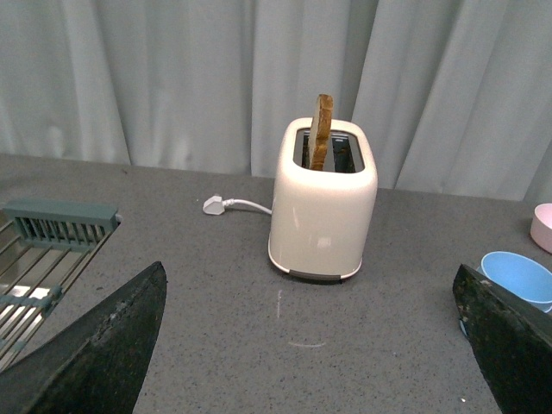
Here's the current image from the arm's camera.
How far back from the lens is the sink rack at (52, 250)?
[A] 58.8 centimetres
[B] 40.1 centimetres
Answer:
[A]
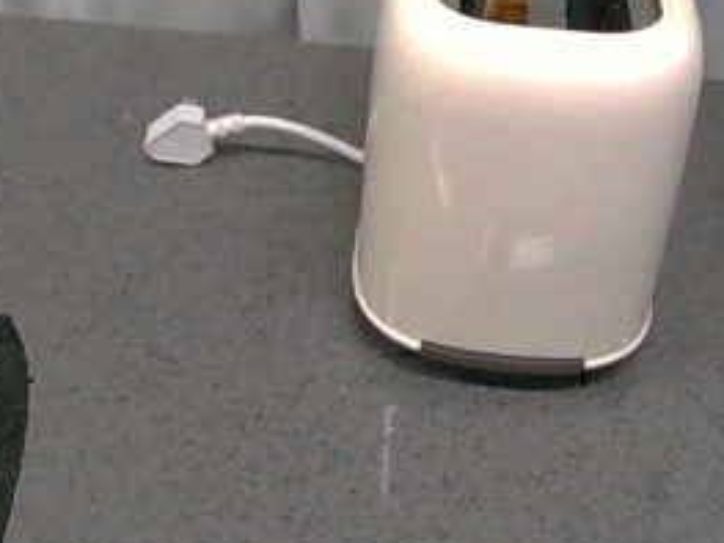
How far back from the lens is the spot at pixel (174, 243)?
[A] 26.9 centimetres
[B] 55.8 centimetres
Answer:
[B]
